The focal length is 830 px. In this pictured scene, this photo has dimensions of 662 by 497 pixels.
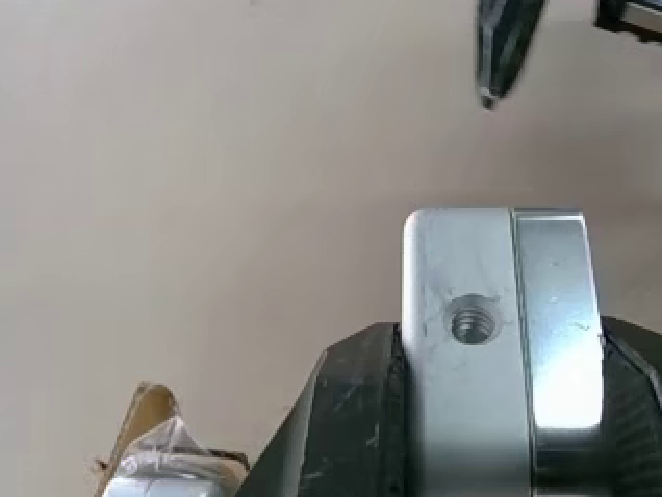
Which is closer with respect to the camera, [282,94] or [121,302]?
[121,302]

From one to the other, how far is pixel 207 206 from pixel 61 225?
0.050m

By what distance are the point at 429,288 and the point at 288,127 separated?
23.7 cm

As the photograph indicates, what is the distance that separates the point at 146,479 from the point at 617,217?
17.2 centimetres

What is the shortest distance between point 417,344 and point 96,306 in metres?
0.196

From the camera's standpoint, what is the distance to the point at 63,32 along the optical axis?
0.377 m

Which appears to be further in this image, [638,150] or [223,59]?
[223,59]

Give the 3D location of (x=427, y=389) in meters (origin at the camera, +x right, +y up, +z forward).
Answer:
(0.010, -0.014, 0.080)

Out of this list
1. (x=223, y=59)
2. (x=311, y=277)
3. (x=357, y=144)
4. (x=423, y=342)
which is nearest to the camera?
(x=423, y=342)

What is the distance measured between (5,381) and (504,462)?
0.203m

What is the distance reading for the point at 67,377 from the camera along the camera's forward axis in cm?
24.3

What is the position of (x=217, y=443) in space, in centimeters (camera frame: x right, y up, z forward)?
(-3.0, -5.3, 22.2)

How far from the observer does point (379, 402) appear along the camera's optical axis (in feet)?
0.250

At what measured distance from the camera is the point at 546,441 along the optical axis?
76 mm

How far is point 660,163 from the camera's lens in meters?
0.280

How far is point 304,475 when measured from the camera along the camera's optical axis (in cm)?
6.9

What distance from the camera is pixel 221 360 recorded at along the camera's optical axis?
0.790 ft

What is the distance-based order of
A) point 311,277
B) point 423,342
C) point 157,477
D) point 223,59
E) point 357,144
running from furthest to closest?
1. point 223,59
2. point 357,144
3. point 311,277
4. point 157,477
5. point 423,342

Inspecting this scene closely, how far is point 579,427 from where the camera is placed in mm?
77

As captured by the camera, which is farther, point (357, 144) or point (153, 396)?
point (357, 144)

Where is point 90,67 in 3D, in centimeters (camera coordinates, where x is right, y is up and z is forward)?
(-9.9, 7.5, 35.6)

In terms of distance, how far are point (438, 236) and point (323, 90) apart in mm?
249

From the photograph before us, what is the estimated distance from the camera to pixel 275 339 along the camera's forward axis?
0.799 ft
